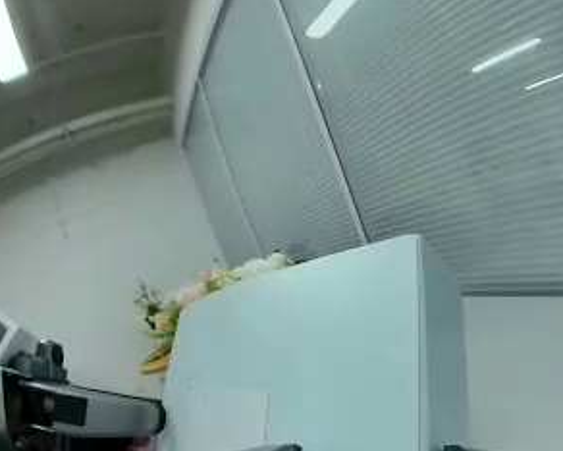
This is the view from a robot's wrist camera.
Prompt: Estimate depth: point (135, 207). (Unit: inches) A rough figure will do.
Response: Approx. 126 in.

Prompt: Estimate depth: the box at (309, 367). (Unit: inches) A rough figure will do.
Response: Approx. 4 in.

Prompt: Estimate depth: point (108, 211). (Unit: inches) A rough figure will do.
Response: Approx. 123 in.

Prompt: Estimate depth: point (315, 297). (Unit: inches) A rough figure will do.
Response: Approx. 5 in.

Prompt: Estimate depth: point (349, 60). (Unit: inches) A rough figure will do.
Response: Approx. 37 in.

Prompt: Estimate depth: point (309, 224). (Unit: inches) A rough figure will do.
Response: Approx. 56 in.

